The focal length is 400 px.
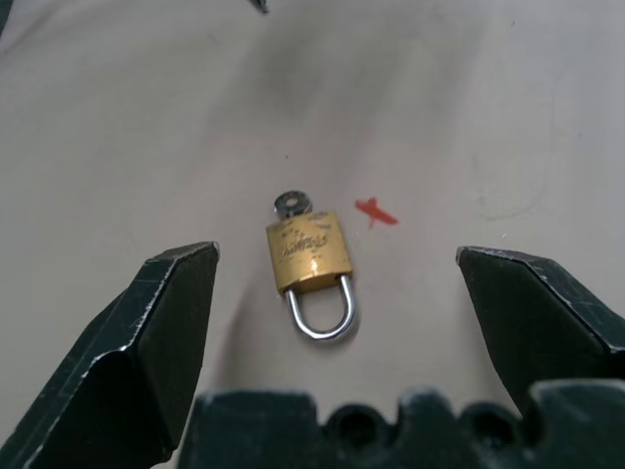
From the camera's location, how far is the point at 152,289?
0.07m

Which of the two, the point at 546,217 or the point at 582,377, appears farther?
the point at 546,217

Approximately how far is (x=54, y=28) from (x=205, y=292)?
19.9cm

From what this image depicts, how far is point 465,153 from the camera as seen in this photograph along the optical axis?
0.472 feet

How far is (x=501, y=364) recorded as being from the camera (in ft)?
0.28

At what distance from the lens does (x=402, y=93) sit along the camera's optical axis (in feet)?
0.54

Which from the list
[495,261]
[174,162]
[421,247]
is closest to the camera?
[495,261]

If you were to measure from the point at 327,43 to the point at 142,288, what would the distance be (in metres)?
0.16

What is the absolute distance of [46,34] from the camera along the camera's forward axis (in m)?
0.20

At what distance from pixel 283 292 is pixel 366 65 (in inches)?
4.38

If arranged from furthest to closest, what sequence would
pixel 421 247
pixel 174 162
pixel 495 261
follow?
1. pixel 174 162
2. pixel 421 247
3. pixel 495 261

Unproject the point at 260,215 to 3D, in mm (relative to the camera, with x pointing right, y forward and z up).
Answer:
(-18, 137, 6)

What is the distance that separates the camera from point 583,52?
0.16 metres

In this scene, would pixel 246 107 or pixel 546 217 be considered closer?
pixel 546 217

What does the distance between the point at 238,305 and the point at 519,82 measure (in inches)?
5.51

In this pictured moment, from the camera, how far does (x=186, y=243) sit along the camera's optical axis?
5.24 inches

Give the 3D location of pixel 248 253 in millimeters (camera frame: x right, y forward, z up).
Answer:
(-21, 130, -6)

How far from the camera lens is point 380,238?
130mm

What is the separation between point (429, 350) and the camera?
0.11 metres

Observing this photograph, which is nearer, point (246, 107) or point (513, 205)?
point (513, 205)

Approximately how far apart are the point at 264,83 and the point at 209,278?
0.353 feet

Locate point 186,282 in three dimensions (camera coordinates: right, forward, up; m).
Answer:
(-0.025, 0.079, -0.009)

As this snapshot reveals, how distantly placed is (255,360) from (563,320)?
0.252ft
